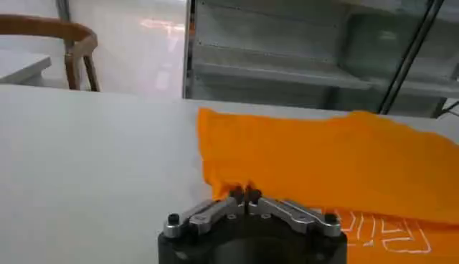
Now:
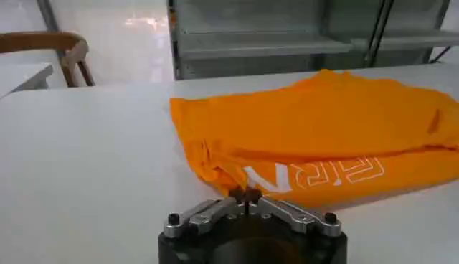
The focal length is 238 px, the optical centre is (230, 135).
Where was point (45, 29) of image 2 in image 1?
[57, 17]
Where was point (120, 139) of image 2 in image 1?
[107, 172]
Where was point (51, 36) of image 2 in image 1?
[62, 25]
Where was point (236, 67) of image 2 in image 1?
[247, 86]
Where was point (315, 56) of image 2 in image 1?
[331, 89]
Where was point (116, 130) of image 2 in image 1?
[104, 158]
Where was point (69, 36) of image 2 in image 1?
[81, 29]
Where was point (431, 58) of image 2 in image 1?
[443, 108]
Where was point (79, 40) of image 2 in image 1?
[90, 34]
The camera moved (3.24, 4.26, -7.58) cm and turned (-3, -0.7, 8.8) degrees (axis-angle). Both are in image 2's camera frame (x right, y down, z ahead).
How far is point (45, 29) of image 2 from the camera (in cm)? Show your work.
Match in image 1: (57, 17)
Lens distortion: small
Without the rotation = (57, 17) rotated by (3, 0.7, -8.8) degrees = (40, 31)
Parallax in x = 40 - 45 = -5 px, too small to triangulate
Estimated depth: about 139.4 cm
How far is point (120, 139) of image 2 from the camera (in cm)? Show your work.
Match in image 1: (107, 172)
Lens distortion: small
Without the rotation = (107, 172) rotated by (3, 0.7, -8.8) degrees = (118, 177)
Parallax in y = 177 - 139 = 38 px
Pixels from centre = 177 - 135 = 42 px
Depth = (focal length * move down - pixels from centre * move ahead) / parallax = (238 * 4.26 - 42 * (-7.58)) / 38 = (1013.88 - (-318.36)) / 38 = 1332.24 / 38 = 35.1 cm
